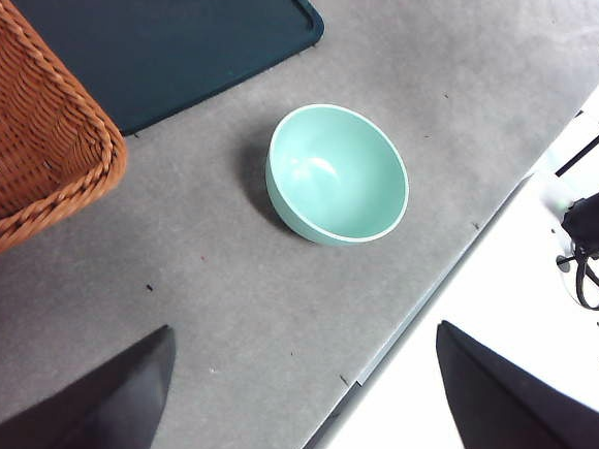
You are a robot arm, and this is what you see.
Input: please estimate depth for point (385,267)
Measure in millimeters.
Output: 414 mm
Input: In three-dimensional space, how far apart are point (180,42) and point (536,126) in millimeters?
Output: 433 mm
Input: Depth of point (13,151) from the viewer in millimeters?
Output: 321 mm
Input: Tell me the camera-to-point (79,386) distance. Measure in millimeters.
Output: 91 mm
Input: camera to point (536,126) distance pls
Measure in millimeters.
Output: 580 mm
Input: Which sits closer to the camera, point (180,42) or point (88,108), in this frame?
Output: Point (88,108)
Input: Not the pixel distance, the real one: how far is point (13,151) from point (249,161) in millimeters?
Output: 170 mm
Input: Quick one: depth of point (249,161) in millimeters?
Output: 402 mm
